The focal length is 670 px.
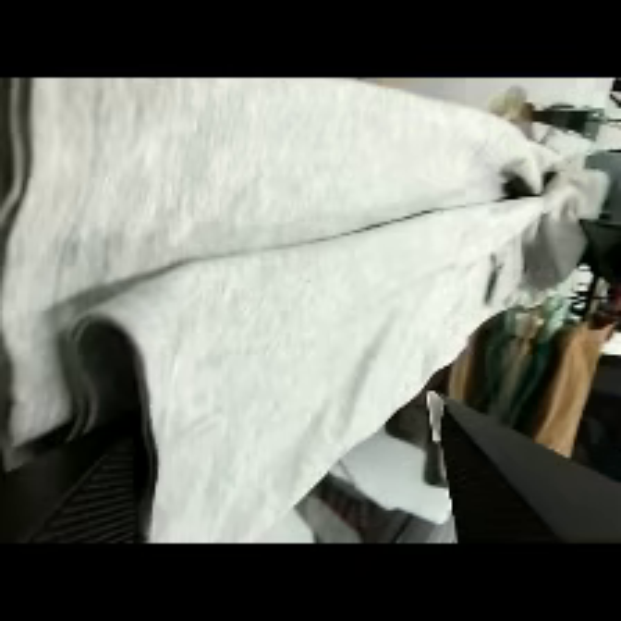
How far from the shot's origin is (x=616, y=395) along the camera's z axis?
5.670 ft

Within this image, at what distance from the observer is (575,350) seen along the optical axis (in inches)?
37.56

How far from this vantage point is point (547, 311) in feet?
3.280

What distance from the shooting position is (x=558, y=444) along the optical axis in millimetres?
1028

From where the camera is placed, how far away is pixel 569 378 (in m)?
0.968

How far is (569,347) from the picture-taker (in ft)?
3.077

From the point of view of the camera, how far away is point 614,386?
1738mm

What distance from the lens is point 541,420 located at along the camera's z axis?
984 millimetres
